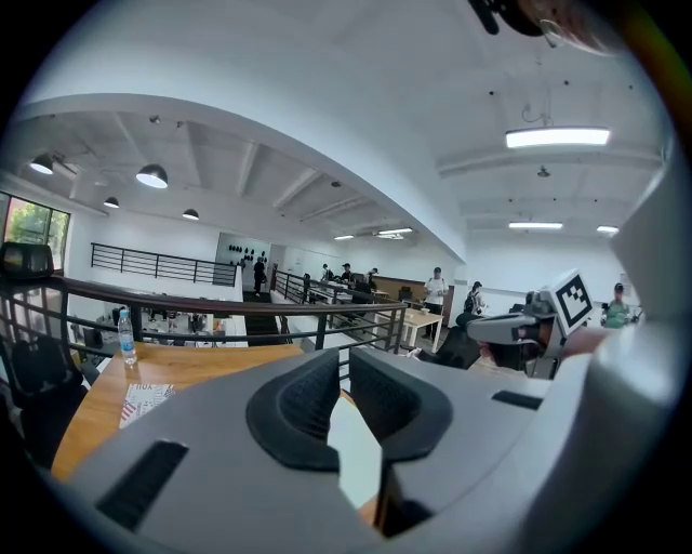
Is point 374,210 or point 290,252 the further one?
point 290,252

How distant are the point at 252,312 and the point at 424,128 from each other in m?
3.169

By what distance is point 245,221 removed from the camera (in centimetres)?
552.3

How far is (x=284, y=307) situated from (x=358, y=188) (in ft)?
4.312

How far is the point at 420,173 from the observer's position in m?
2.155

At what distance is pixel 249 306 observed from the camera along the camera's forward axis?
93.7cm

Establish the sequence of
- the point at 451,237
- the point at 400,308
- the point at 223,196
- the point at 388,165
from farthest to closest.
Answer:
the point at 223,196
the point at 451,237
the point at 400,308
the point at 388,165

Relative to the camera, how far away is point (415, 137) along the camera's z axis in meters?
2.004

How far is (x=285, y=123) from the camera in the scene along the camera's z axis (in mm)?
877

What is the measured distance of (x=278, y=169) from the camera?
3.683m

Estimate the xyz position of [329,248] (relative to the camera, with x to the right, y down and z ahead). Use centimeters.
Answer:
(-65.2, -101.3, 713.8)

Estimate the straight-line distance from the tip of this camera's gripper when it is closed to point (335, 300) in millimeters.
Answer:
3299

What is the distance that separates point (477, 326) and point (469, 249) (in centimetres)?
579.7

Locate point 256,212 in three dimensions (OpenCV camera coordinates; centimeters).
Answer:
(-339.8, -228.6, 572.2)

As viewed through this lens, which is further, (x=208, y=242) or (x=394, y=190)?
(x=208, y=242)

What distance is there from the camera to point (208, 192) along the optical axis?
439.7 centimetres

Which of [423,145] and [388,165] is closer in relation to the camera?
[388,165]

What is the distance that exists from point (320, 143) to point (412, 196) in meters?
1.444

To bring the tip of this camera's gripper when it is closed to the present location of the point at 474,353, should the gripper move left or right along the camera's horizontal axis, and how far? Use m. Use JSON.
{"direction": "right", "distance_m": 1.172}

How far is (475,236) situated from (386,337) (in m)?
4.790

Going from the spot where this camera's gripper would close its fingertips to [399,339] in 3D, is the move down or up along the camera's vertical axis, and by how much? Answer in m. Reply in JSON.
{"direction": "down", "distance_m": 0.883}

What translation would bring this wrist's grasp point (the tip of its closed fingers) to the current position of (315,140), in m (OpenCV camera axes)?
(-0.227, -1.056, 0.929)

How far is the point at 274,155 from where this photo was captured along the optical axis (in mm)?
3122

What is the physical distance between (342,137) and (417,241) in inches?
208.58

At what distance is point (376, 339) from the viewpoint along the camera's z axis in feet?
5.929

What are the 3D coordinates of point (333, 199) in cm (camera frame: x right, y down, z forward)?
(-32.7, -225.4, 487.9)

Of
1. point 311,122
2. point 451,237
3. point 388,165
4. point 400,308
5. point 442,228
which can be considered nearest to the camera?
point 311,122
